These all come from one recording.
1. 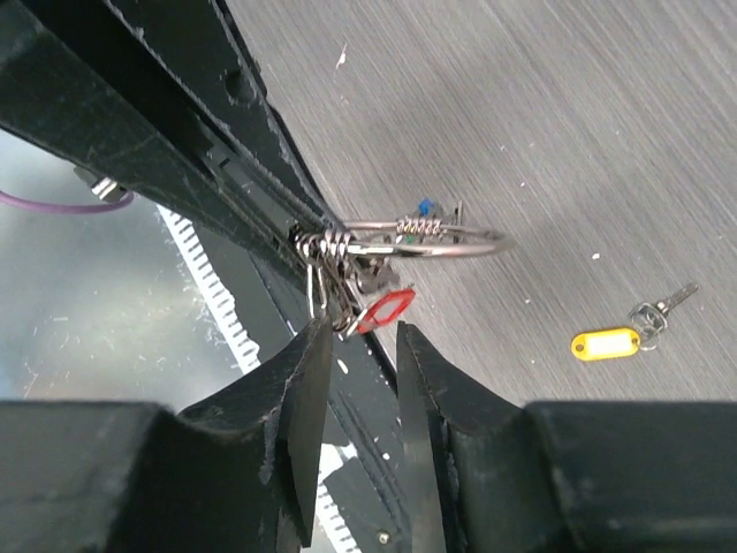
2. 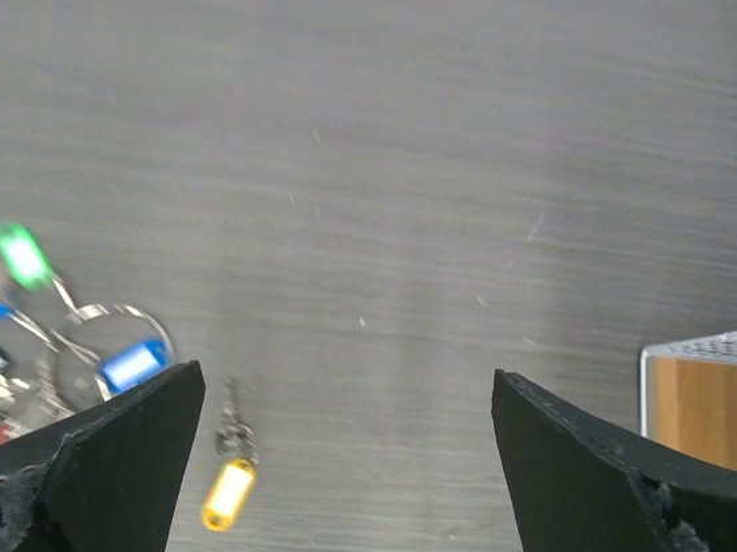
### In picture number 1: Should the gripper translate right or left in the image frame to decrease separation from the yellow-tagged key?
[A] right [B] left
[A]

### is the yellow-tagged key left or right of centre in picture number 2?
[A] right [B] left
[B]

